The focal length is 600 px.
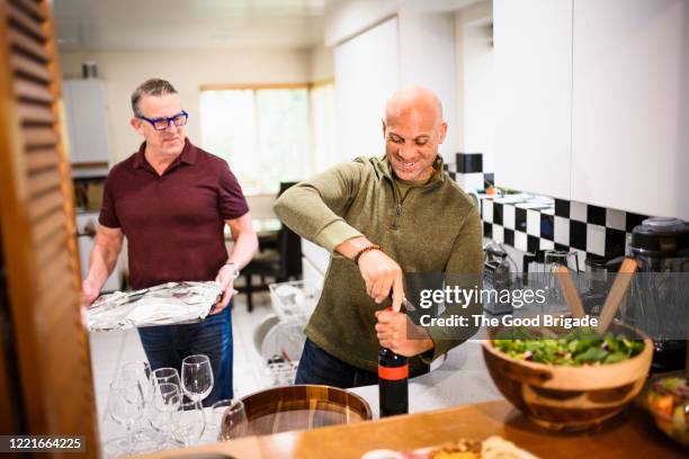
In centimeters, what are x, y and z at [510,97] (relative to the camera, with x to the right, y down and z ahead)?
(57, -45, 206)

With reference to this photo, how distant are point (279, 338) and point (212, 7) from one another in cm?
234

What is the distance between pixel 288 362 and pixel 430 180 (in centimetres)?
185

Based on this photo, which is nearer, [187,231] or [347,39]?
[187,231]

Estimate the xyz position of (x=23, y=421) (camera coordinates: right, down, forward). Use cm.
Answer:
(-28, 17, 53)

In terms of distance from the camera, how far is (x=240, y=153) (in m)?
7.05

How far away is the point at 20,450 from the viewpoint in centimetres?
54

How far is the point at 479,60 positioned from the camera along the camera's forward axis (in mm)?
3082

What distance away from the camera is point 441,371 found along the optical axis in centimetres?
173

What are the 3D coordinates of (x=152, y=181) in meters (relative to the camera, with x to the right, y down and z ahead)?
(-0.72, -0.18, 2.26)

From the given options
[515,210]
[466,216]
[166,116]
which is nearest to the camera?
[466,216]

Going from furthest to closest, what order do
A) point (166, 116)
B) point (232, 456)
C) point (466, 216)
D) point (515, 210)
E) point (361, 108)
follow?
point (361, 108) → point (515, 210) → point (166, 116) → point (466, 216) → point (232, 456)

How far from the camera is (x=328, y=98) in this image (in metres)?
6.45

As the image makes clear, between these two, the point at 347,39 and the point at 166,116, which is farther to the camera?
the point at 347,39

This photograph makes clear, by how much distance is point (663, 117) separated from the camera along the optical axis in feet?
4.65

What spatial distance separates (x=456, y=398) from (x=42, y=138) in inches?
49.1

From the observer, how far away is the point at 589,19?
164cm

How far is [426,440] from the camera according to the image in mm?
1058

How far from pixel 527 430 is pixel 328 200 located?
871mm

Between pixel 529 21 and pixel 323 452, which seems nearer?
pixel 323 452

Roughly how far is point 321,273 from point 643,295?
2747 mm

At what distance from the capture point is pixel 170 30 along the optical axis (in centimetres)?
524

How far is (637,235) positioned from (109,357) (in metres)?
4.23
